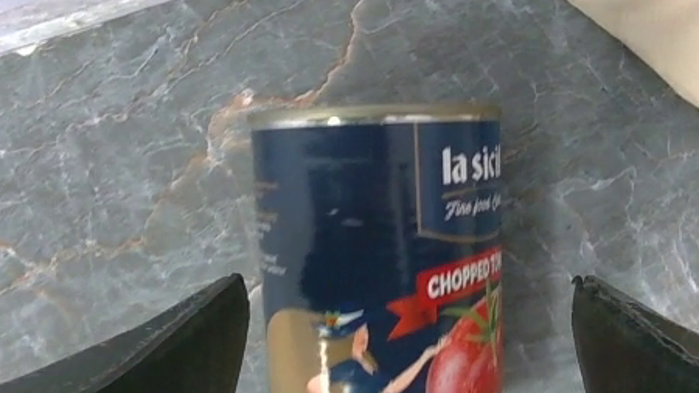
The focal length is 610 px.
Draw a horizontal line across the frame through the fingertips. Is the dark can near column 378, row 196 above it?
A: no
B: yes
B
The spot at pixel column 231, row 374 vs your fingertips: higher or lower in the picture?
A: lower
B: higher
A
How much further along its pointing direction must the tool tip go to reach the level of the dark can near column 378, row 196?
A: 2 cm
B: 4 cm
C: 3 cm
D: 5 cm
A
